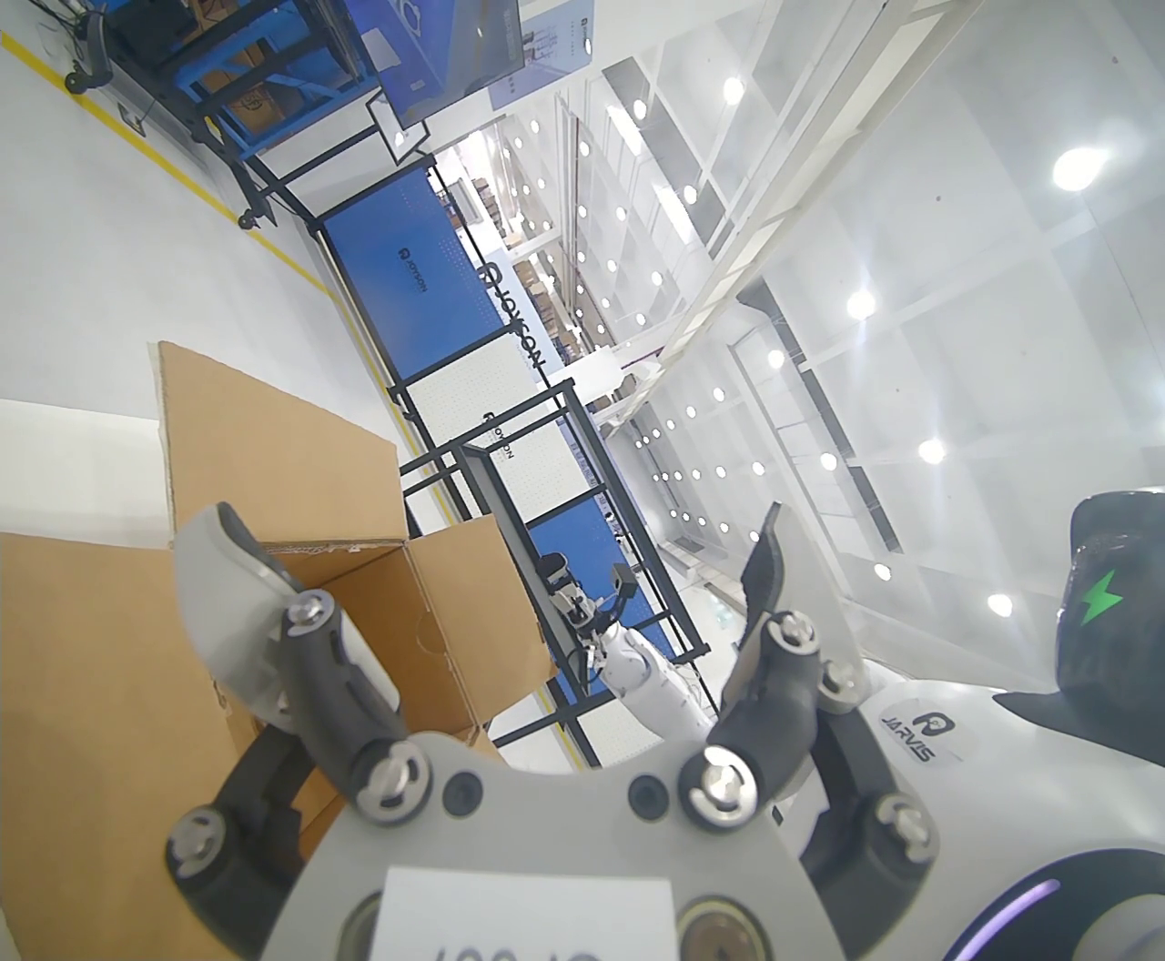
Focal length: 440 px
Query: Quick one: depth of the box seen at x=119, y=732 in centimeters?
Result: 14.7
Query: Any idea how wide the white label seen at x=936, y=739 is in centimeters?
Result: 8.3
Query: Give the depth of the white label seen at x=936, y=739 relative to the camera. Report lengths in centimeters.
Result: 37.5
